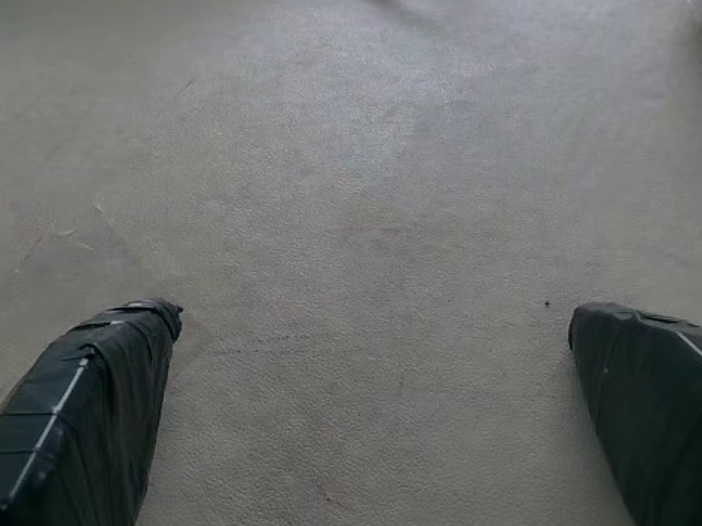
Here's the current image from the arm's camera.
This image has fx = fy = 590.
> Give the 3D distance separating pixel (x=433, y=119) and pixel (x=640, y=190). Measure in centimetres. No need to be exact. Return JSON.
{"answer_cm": 5}
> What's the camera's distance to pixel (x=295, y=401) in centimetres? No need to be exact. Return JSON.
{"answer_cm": 10}
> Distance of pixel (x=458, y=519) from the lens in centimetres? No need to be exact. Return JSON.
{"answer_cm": 9}
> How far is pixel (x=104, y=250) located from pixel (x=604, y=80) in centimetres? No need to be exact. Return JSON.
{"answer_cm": 13}
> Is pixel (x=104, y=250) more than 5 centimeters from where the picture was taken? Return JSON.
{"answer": true}
